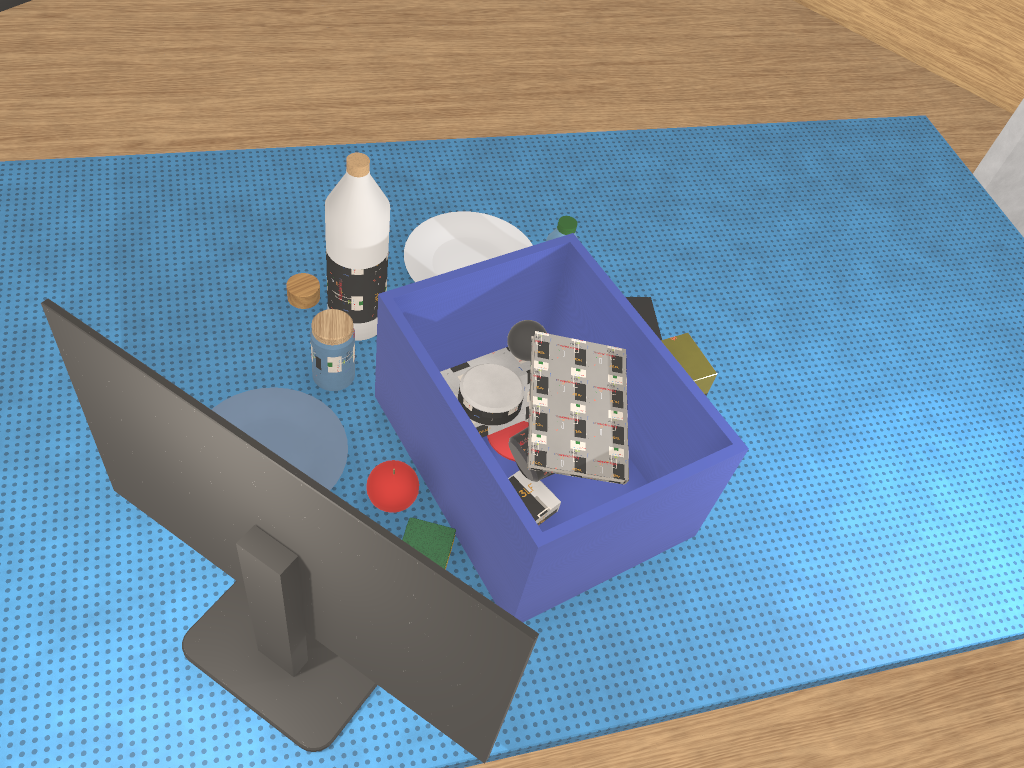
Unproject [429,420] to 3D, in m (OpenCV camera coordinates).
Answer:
(-0.104, 0.046, 1.169)

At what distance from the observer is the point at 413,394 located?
3.907 feet

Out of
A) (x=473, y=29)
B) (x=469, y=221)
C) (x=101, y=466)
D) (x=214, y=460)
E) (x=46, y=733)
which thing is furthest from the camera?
(x=473, y=29)

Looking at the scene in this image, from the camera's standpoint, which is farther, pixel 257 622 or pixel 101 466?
pixel 101 466

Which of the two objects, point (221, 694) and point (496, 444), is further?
point (496, 444)

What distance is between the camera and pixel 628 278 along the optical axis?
5.168 feet

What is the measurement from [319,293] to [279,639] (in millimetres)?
602

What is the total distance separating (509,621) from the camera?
0.717 metres

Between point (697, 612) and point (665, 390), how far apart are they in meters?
0.295

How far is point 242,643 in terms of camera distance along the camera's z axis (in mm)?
1095

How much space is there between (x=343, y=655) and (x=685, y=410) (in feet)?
1.679

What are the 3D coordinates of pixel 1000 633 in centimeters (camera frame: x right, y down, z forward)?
(66.5, 33.9, 125.6)

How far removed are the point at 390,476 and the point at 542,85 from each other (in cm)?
260.5

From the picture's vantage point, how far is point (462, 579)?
3.921 feet

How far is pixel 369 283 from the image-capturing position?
4.329 ft

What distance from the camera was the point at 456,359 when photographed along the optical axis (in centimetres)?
136.5

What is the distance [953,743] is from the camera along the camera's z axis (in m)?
2.126
